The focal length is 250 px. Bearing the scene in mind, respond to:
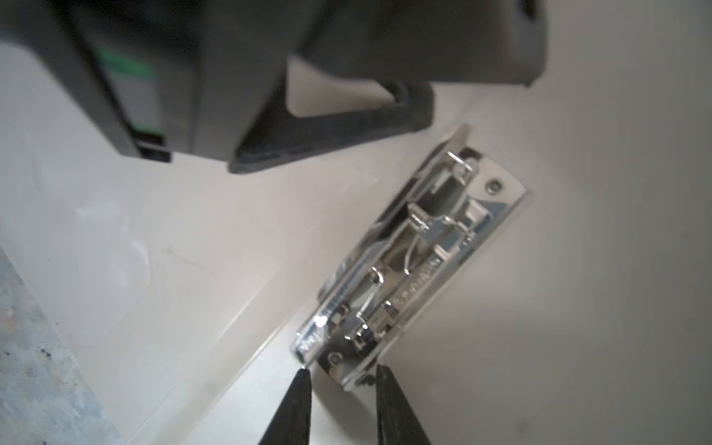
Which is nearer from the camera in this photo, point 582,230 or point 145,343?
point 582,230

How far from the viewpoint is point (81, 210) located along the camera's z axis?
14.3 centimetres

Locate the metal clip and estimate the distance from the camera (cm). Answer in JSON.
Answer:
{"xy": [404, 270], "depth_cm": 10.1}

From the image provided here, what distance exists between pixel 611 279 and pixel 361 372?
0.317 feet

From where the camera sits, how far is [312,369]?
10.6 centimetres

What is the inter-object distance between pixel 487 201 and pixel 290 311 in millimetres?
92

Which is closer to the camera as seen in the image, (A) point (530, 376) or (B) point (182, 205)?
(A) point (530, 376)

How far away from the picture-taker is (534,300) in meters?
0.093

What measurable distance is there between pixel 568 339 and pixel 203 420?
0.159 meters

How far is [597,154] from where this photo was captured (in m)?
0.089

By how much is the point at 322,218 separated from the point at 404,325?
0.178ft

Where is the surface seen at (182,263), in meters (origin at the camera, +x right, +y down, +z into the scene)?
(-0.082, 0.015, 0.124)

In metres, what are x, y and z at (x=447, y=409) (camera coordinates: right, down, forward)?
(0.040, 0.065, 0.097)

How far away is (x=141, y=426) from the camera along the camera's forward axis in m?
0.126

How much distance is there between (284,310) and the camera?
0.371 feet

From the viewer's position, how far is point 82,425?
0.442ft

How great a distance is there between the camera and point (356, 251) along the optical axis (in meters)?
0.104
